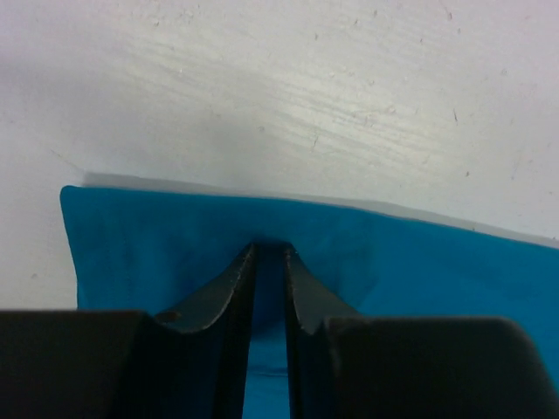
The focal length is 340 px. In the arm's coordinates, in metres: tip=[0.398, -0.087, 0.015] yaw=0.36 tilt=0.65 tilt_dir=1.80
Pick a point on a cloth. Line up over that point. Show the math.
Cloth: at (146, 248)
Where the gripper would land: (265, 264)
Offset right in the picture ≈ -0.051 m
Offset up in the picture ≈ 0.010 m
Picture right, in the arm's axes = (cos(yaw), sin(yaw)) = (cos(0.36), sin(0.36)) = (0.936, 0.352)
Picture up, in the arm's axes = (-sin(yaw), cos(yaw)) = (-0.352, 0.936)
Move = offset right × picture right + offset up × picture up = -0.051 × (0.936, 0.352) + 0.010 × (-0.352, 0.936) = (-0.051, -0.009) m
New position = tip + move = (0.398, -0.087) + (-0.051, -0.009) = (0.347, -0.096) m
Distance to move = √((-0.051)² + (-0.009)²) = 0.052 m
Lined up before the move (within 0.02 m)? 0.052 ≥ 0.02, so no
